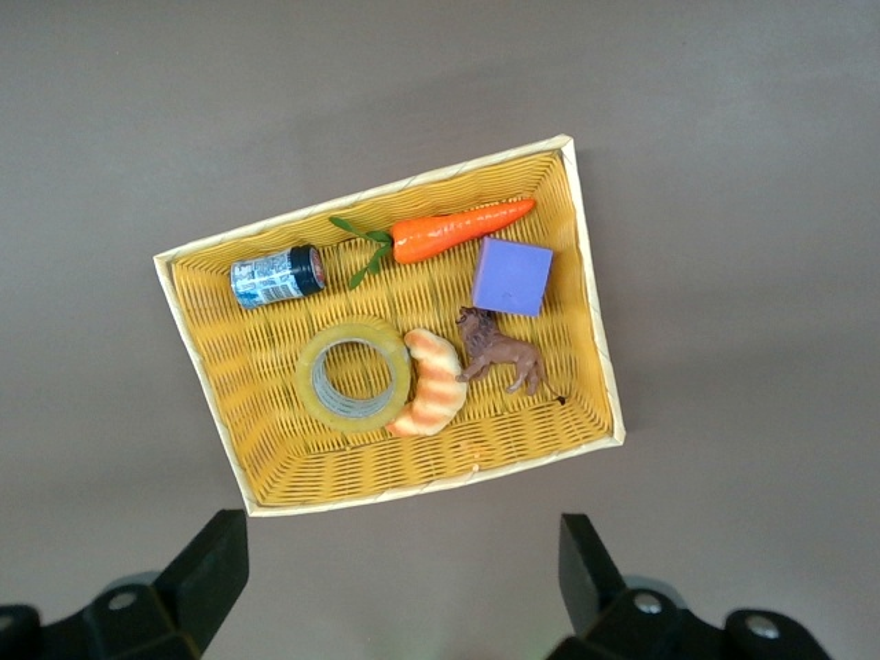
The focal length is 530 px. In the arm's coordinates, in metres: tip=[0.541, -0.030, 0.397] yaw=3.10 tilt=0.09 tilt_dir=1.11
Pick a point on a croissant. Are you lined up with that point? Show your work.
Croissant: at (442, 395)
Spot straight below the gripper: (443, 314)
Gap right in the image ≈ -0.001 m
Gap up in the image ≈ -0.076 m
Image right, in the arm's axes = (cos(yaw), sin(yaw)) = (cos(3.10), sin(3.10)) = (-0.999, 0.042)
Image up, in the arm's axes = (-sin(yaw), cos(yaw)) = (-0.042, -0.999)
Move = gap right × image right + gap up × image up = -0.001 × (-0.999, 0.042) + (-0.076) × (-0.042, -0.999) = (0.004, 0.076) m
New position = tip + move = (0.541, -0.030) + (0.004, 0.076) = (0.545, 0.046) m
Length of the move = √(0.004² + 0.076²) = 0.076 m
Lined up (within 0.02 m)? 0.076 ≥ 0.02, so no
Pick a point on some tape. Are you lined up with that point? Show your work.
Tape: at (344, 413)
Spot straight below the gripper: (443, 314)
Gap right in the image ≈ -0.098 m
Gap up in the image ≈ -0.093 m
Image right, in the arm's axes = (cos(yaw), sin(yaw)) = (cos(3.10), sin(3.10)) = (-0.999, 0.042)
Image up, in the arm's axes = (-sin(yaw), cos(yaw)) = (-0.042, -0.999)
Move = gap right × image right + gap up × image up = -0.098 × (-0.999, 0.042) + (-0.093) × (-0.042, -0.999) = (0.102, 0.089) m
New position = tip + move = (0.541, -0.030) + (0.102, 0.089) = (0.643, 0.059) m
Length of the move = √(0.102² + 0.089²) = 0.135 m
Lined up (within 0.02 m)? 0.135 ≥ 0.02, so no
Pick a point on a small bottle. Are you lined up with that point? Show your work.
Small bottle: at (292, 274)
Spot straight below the gripper: (443, 314)
Gap right in the image ≈ -0.139 m
Gap up in the image ≈ 0.047 m
Image right, in the arm's axes = (cos(yaw), sin(yaw)) = (cos(3.10), sin(3.10)) = (-0.999, 0.042)
Image up, in the arm's axes = (-sin(yaw), cos(yaw)) = (-0.042, -0.999)
Move = gap right × image right + gap up × image up = -0.139 × (-0.999, 0.042) + 0.047 × (-0.042, -0.999) = (0.137, -0.053) m
New position = tip + move = (0.541, -0.030) + (0.137, -0.053) = (0.678, -0.083) m
Length of the move = √(0.137² + (-0.053)²) = 0.147 m
Lined up (within 0.02 m)? 0.147 ≥ 0.02, so no
